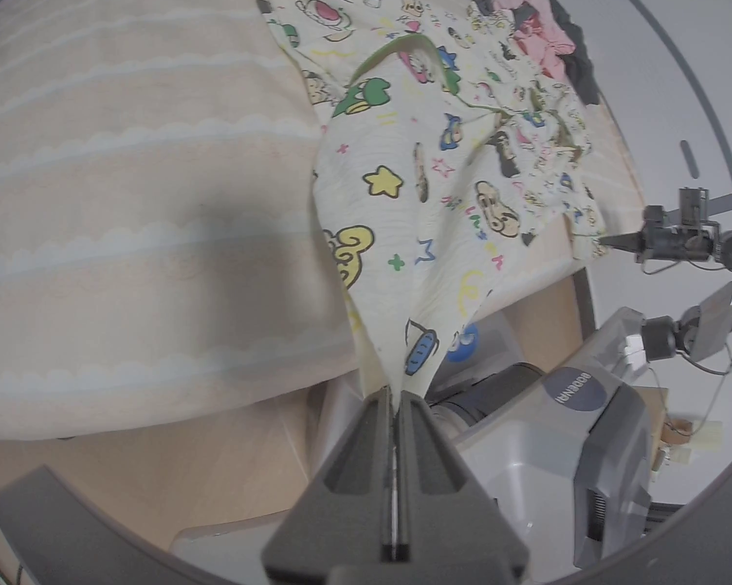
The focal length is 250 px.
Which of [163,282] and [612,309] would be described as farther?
[612,309]

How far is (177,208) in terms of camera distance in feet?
0.434

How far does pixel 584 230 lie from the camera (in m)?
0.298

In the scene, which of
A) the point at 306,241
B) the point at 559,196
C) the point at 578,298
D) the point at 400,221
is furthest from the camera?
the point at 578,298

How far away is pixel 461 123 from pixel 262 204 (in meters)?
0.212

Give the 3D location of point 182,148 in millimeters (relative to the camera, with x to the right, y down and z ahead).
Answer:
(-126, -92, 133)

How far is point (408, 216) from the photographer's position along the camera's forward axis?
0.123m

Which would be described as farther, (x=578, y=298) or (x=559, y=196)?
(x=578, y=298)

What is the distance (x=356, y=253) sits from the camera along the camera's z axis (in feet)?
0.370

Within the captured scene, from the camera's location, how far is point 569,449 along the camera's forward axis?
159 mm

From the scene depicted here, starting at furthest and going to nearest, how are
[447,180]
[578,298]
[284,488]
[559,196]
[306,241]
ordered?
[578,298]
[284,488]
[559,196]
[447,180]
[306,241]

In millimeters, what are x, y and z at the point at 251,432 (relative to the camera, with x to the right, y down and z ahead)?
(-261, 317, 519)

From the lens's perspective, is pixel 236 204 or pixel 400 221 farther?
pixel 236 204

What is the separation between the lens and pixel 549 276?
0.282 metres

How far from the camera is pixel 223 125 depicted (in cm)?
14.4

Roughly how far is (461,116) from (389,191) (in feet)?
0.593

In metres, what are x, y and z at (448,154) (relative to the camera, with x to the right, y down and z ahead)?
(0.072, -0.122, 0.196)

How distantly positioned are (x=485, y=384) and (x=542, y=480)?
0.186 meters

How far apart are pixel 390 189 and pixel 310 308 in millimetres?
88

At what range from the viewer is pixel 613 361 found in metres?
0.290

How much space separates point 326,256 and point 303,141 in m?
0.087

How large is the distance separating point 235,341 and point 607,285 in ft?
4.646

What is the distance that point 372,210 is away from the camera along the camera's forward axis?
0.394ft
